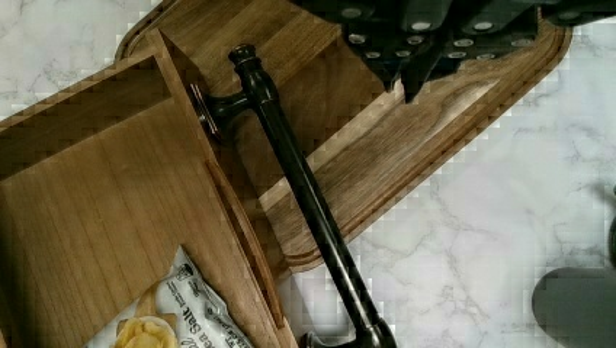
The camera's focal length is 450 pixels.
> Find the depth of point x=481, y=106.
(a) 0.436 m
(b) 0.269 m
a
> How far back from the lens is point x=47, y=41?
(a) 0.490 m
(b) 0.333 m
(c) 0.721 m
a
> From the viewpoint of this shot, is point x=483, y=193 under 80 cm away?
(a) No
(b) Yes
b
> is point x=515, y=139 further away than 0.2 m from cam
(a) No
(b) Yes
b
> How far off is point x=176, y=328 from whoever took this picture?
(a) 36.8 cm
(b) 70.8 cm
a
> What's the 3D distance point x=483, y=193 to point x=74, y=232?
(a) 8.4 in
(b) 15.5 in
b
